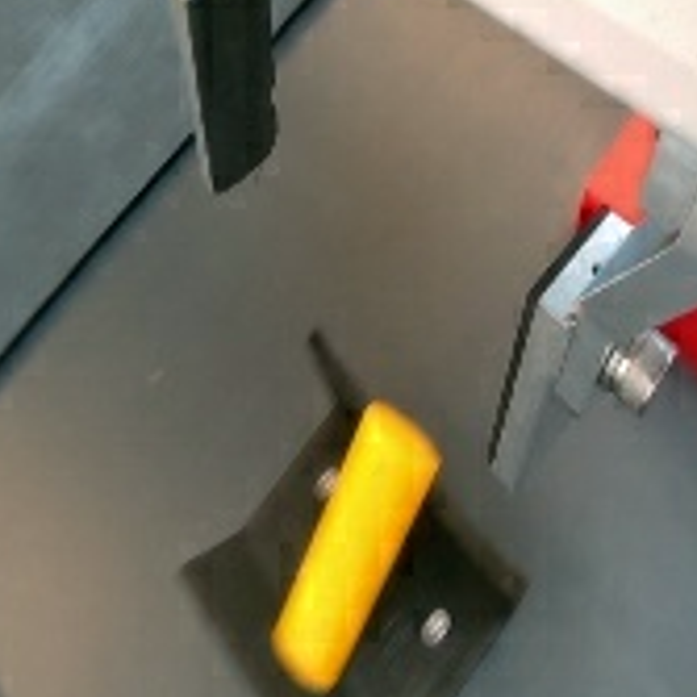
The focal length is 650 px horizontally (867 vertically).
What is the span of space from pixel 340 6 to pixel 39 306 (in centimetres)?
23.9

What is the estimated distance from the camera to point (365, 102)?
40.9 centimetres

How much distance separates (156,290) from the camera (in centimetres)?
39.5

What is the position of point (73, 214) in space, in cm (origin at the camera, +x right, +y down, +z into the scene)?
(-16.8, -6.1, 39.7)

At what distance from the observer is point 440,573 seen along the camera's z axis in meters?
0.312

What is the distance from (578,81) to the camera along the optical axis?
0.389 metres

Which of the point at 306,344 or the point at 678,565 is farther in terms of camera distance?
the point at 306,344

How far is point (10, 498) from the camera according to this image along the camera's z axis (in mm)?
371

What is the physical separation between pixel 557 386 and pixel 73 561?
0.315 meters

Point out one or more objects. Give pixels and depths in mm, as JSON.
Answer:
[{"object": "fixture", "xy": [348, 619], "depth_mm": 279}]

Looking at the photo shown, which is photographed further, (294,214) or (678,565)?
(294,214)

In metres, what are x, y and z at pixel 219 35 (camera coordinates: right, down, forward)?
(-0.029, -0.052, 0.147)

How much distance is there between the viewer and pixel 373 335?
363 mm

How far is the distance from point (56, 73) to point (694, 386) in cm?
37.5

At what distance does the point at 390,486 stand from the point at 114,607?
177 mm

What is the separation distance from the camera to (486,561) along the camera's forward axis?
0.313 meters

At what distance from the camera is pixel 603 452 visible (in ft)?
1.064
